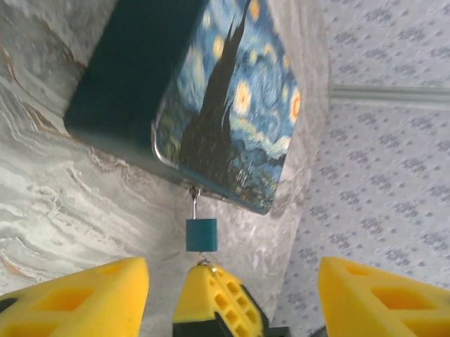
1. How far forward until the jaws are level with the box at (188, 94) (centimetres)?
6.6 cm.
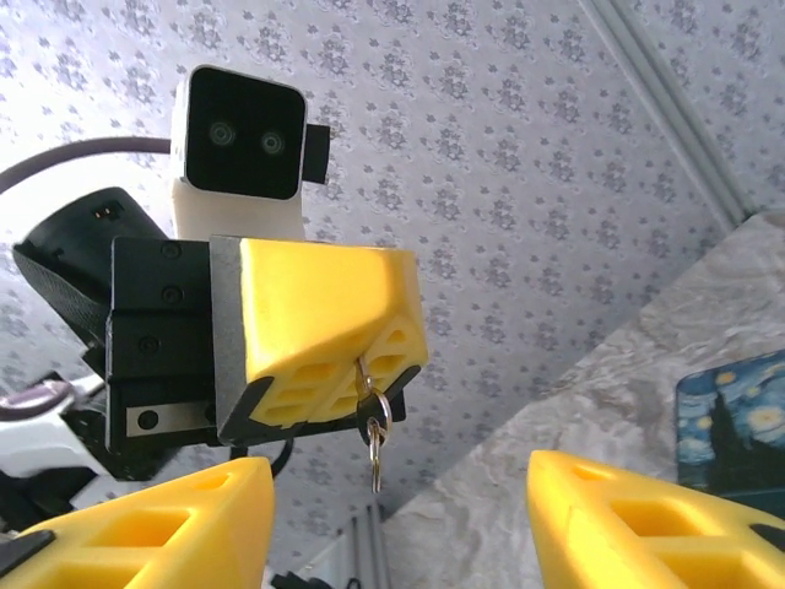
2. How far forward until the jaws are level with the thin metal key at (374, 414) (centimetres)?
2.1 cm.
